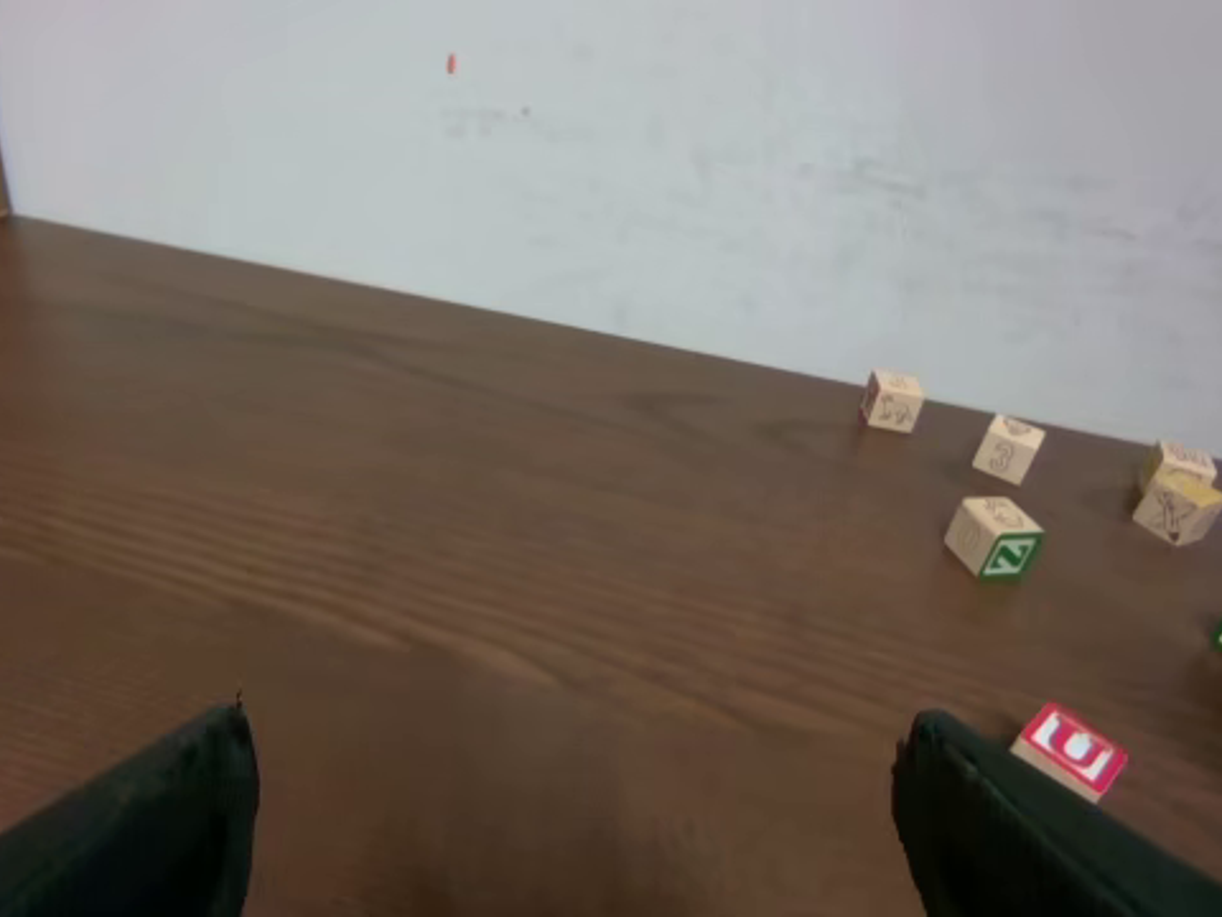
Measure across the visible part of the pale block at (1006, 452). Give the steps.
Real size: about 3.7 cm
Edges: (995, 475), (1023, 420)
Size in pixels = sqrt((1023 - 995)^2 + (475 - 420)^2) = 62 px
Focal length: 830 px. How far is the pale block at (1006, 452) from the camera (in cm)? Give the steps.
Distance from the camera = focal length * real size / size in pixels = 830 * 3.7 / 62 = 49.5 cm
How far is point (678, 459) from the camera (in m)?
0.479
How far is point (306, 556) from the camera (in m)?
0.366
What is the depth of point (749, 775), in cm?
30.0
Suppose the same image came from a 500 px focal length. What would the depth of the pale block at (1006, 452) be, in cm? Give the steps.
Distance from the camera = focal length * real size / size in pixels = 500 * 3.7 / 62 = 29.8 cm
